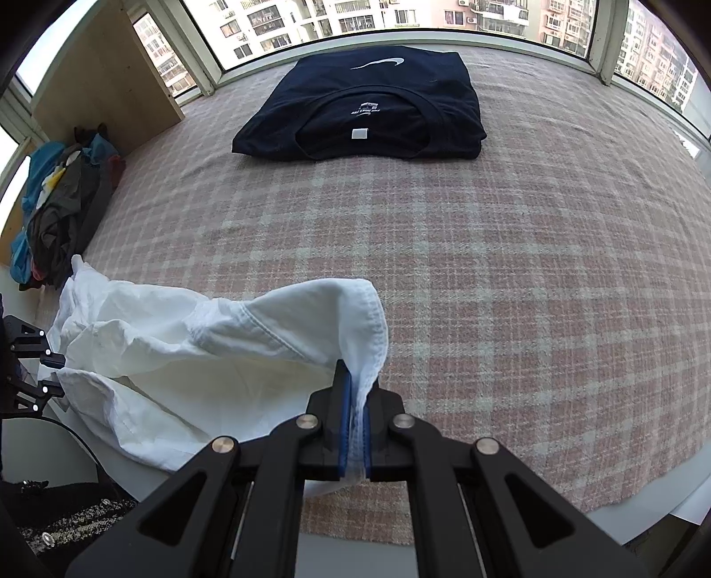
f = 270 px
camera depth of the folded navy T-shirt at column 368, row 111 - 24 cm.
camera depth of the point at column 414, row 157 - 24 cm.
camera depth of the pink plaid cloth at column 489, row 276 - 19 cm.
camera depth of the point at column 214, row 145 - 33 cm.
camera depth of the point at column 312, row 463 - 7 cm.
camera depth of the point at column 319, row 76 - 29 cm.
